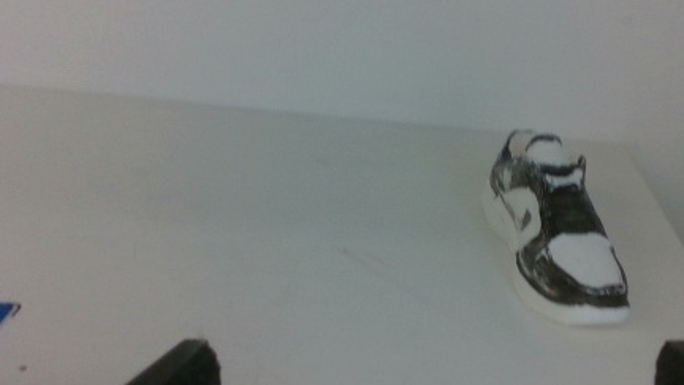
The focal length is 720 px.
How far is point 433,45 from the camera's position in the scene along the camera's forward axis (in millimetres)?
616

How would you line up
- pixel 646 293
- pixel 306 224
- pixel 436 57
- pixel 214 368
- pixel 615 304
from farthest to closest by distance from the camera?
pixel 436 57
pixel 306 224
pixel 646 293
pixel 615 304
pixel 214 368

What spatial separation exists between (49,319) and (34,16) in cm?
33.8

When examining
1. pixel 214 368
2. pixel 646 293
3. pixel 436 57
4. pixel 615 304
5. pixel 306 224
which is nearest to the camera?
pixel 214 368

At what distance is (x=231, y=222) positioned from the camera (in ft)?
1.595

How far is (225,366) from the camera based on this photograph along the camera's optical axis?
1.207 feet

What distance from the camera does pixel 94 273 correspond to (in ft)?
1.406

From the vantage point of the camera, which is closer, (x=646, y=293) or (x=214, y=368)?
(x=214, y=368)

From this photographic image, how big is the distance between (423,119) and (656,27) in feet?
0.701

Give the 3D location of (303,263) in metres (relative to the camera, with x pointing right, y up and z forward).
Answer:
(-0.024, -0.044, 0.448)

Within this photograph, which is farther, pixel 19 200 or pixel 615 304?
pixel 19 200

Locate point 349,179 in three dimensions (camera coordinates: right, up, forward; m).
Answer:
(0.006, 0.010, 0.553)

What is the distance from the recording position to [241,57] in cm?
63.5

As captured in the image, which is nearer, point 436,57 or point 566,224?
point 566,224

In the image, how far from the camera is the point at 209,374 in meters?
0.104

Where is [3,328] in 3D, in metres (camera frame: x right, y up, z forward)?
(-0.172, -0.070, 0.384)

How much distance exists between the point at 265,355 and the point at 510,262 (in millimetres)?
179

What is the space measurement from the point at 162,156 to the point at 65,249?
0.446 feet

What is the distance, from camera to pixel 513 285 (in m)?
0.441

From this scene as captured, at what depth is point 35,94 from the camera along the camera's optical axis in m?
0.648

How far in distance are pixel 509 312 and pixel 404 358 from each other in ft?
0.255

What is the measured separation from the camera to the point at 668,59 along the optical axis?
603 mm

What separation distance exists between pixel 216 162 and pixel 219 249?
0.121m
